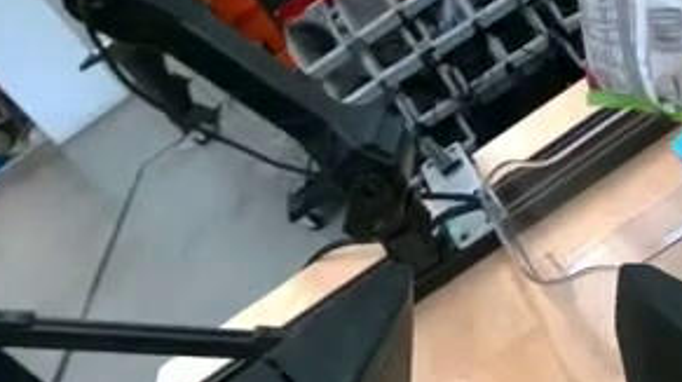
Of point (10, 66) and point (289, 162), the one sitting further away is point (10, 66).
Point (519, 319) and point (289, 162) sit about 2.55 meters from each other.
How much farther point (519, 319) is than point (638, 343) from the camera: 0.51 meters.
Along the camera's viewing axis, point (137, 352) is 0.70 meters out.
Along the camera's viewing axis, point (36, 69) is 5.06 meters out.
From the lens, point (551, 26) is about 2.28 meters away.
